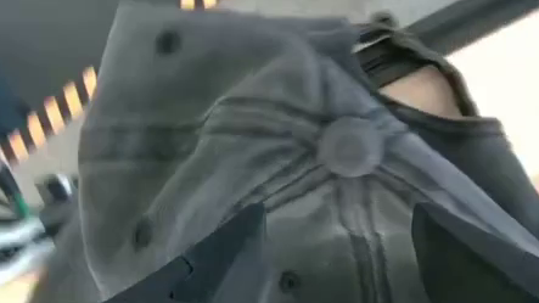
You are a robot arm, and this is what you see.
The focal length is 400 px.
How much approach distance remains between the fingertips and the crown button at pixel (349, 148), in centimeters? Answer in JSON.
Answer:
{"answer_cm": 2.2}
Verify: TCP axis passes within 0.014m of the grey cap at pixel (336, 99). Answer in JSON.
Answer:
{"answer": false}
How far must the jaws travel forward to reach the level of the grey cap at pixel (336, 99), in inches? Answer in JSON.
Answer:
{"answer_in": 1.3}
